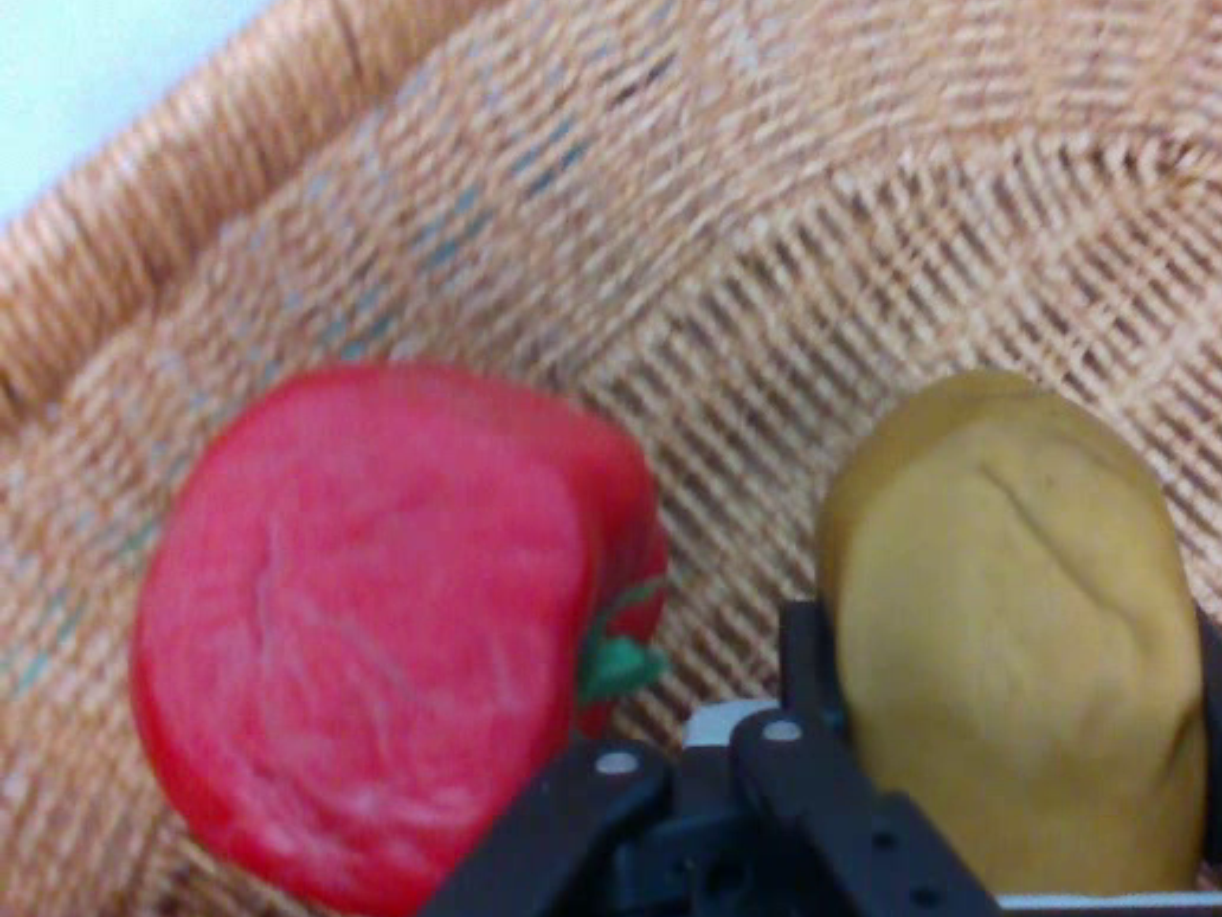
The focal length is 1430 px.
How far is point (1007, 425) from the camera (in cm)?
17.3
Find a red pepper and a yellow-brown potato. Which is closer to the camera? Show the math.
Red pepper: at (413, 558), depth ≈ 18.7 cm
Yellow-brown potato: at (1007, 600), depth ≈ 16.1 cm
Compare the depths: 16.1 < 18.7
Closer to the camera: yellow-brown potato
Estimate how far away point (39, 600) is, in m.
0.229
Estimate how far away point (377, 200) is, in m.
0.237
